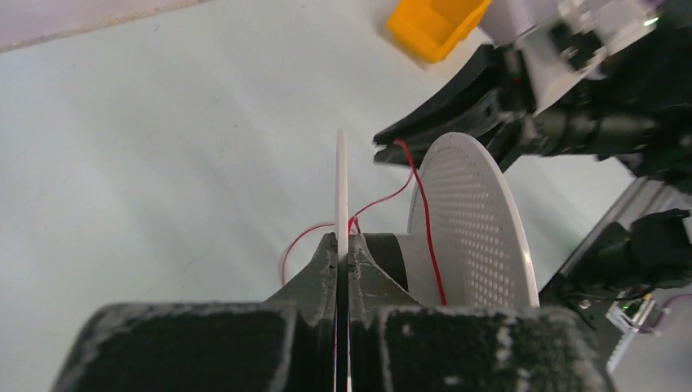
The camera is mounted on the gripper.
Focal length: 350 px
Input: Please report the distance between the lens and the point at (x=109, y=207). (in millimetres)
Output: Approximately 415 millimetres
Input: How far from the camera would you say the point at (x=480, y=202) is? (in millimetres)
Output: Approximately 150 millimetres
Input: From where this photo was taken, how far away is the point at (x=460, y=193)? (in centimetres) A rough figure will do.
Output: Approximately 17 centimetres
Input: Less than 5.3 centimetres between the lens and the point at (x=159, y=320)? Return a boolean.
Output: True
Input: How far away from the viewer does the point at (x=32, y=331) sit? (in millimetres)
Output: Approximately 346 millimetres
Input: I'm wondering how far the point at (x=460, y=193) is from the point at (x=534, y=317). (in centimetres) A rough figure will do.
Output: Approximately 14 centimetres
